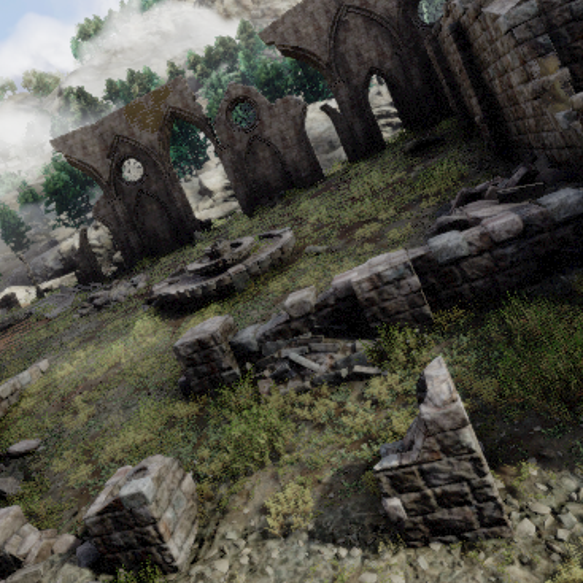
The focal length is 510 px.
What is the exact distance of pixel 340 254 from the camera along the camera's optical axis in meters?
17.4

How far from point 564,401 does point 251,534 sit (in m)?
5.12

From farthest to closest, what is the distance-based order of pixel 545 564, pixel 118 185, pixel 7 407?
pixel 118 185, pixel 7 407, pixel 545 564

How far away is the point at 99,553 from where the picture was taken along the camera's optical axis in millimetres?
8417

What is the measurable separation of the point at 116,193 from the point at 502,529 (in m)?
30.3

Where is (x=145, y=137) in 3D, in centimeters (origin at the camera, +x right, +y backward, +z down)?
(-947, -3106, -995)

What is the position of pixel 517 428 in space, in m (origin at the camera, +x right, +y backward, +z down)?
(3.24, -8.27, 1.98)

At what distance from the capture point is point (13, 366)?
73.5 feet

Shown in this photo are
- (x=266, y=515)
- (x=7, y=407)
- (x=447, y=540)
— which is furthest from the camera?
(x=7, y=407)

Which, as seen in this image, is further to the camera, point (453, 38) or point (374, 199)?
point (374, 199)

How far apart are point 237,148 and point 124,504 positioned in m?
26.5

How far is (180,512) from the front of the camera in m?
8.33

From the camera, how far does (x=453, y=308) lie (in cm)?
1160

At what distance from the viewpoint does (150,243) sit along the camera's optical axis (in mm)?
32800

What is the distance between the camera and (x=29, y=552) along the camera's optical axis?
8.90 meters

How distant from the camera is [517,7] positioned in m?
13.6

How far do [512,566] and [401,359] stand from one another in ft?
14.8

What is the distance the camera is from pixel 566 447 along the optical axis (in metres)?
7.56

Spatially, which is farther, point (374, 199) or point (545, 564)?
point (374, 199)

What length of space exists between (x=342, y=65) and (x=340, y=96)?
68.8 inches

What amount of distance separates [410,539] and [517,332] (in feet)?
15.1

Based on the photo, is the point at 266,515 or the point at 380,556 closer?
the point at 380,556

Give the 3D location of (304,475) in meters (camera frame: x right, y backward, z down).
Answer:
(0.14, -8.94, 3.08)
